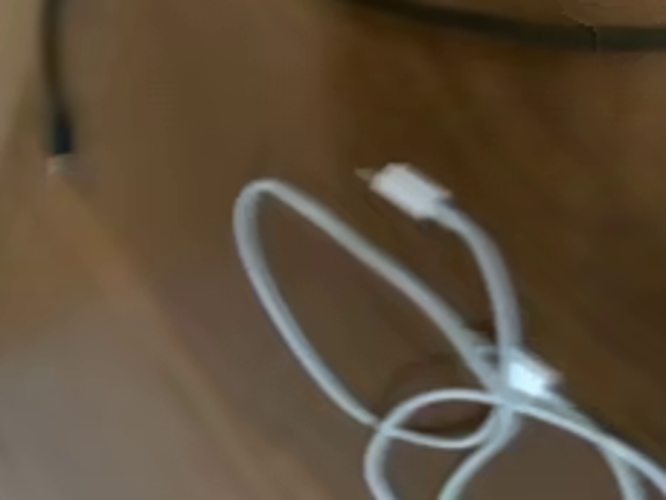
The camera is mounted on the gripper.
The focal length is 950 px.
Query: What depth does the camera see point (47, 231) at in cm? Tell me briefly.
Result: That's 42.2 centimeters.
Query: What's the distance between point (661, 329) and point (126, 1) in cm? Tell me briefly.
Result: My estimate is 20.4 centimeters.
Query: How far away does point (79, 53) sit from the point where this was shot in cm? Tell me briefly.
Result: Around 35.1 centimeters.
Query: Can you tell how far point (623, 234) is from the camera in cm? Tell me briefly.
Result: Looks like 22.4 centimeters.
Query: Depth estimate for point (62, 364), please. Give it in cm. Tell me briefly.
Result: 46.2 centimeters.
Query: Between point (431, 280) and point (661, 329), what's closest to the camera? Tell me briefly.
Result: Looks like point (661, 329).
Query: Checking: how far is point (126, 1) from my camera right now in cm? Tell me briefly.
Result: 32.1 centimeters, roughly.
